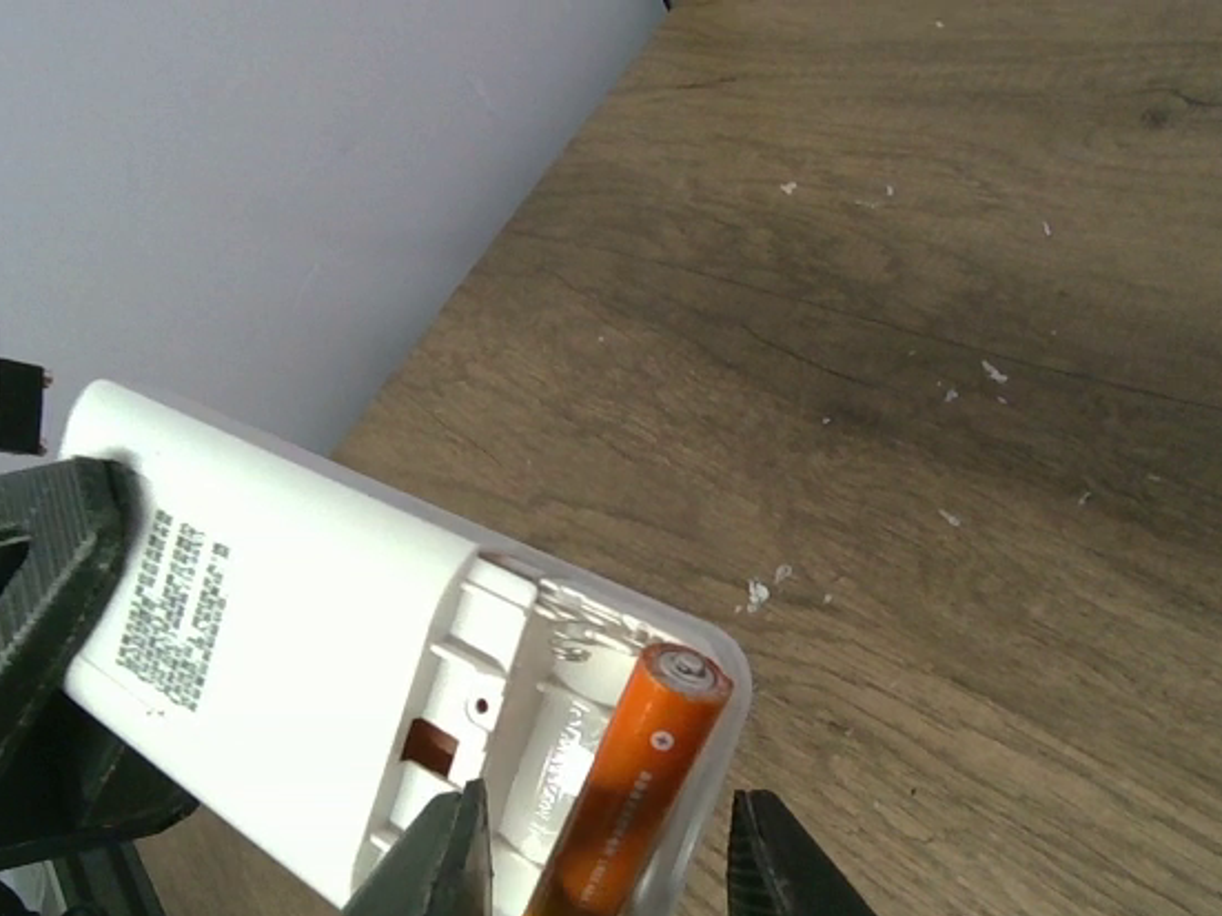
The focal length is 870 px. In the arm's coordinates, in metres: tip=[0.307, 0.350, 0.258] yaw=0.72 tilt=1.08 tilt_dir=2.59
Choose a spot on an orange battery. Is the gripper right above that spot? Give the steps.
Orange battery: pixel (675, 693)
Spot straight below the gripper: (644, 844)
Offset right in the picture ≈ 0.008 m
Offset up in the picture ≈ 0.013 m
Picture right, in the arm's axes = (cos(yaw), sin(yaw)) = (cos(0.72), sin(0.72)) = (0.752, 0.659)
Picture up, in the arm's axes = (-sin(yaw), cos(yaw)) = (-0.659, 0.752)
Move = offset right × picture right + offset up × picture up = 0.008 × (0.752, 0.659) + 0.013 × (-0.659, 0.752) = (-0.003, 0.015) m
Target = tip + move = (0.307, 0.350) + (-0.003, 0.015) = (0.304, 0.365) m
Distance to move = √((-0.003)² + 0.015²) = 0.015 m
Lined up (within 0.02 m)? 0.015 < 0.02, so yes
